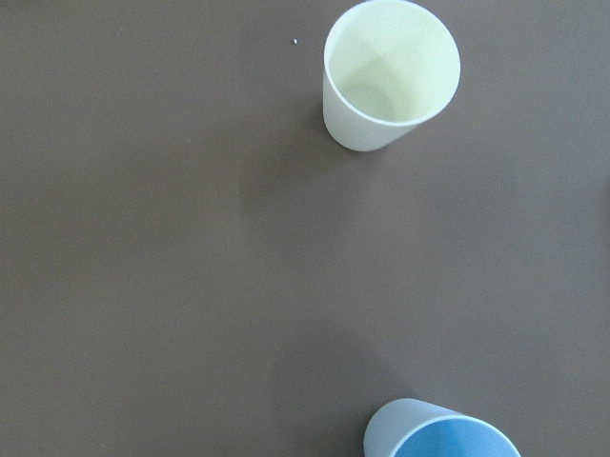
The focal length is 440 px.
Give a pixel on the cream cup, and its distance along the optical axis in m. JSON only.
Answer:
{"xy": [390, 74], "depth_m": 0.312}

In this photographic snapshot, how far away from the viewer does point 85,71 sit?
31.3cm

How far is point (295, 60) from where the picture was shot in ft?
1.080

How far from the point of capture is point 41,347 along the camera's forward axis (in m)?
0.283

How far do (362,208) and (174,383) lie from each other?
0.173 metres

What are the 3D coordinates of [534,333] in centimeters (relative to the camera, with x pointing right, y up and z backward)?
(16.2, -7.3, -31.4)

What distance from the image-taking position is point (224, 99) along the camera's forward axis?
319 millimetres

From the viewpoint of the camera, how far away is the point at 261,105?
321mm

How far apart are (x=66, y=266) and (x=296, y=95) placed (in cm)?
19.8

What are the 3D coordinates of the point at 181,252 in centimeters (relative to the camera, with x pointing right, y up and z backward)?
(-8.4, -1.5, -30.0)

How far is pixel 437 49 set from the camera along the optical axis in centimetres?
26.7

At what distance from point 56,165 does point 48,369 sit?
0.135 metres

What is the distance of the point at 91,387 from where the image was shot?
0.282 meters

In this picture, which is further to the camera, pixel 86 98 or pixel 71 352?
pixel 86 98

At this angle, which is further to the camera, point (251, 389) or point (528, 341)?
point (528, 341)

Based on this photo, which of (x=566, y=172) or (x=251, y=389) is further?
(x=566, y=172)

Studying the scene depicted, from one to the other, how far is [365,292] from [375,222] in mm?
50

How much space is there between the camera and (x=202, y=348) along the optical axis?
0.292 m
